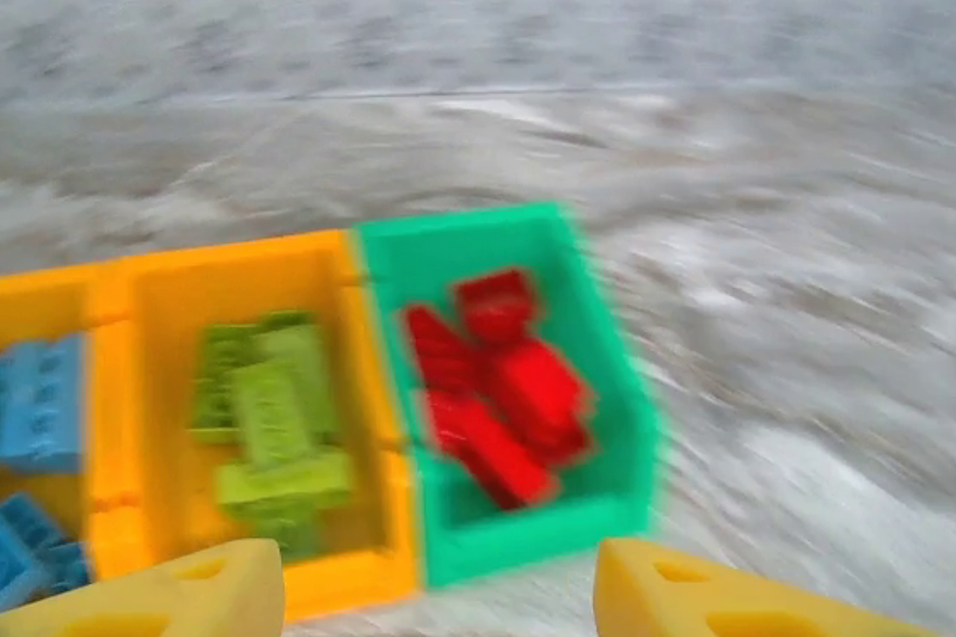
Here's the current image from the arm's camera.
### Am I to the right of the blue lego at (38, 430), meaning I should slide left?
Yep.

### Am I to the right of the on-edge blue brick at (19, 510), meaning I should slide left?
Yep.

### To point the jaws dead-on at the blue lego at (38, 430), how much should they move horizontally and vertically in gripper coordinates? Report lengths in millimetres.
It's 190 millimetres left and 111 millimetres down in the gripper's frame.

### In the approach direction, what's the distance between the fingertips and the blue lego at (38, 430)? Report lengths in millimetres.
194 millimetres along the approach axis.

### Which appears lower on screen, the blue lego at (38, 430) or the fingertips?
In the picture, the fingertips appear lower than the blue lego at (38, 430).

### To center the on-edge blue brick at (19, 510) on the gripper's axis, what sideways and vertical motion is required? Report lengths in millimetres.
It's 198 millimetres left and 144 millimetres down.

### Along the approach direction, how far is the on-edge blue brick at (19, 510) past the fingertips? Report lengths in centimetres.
Around 18 centimetres forward.

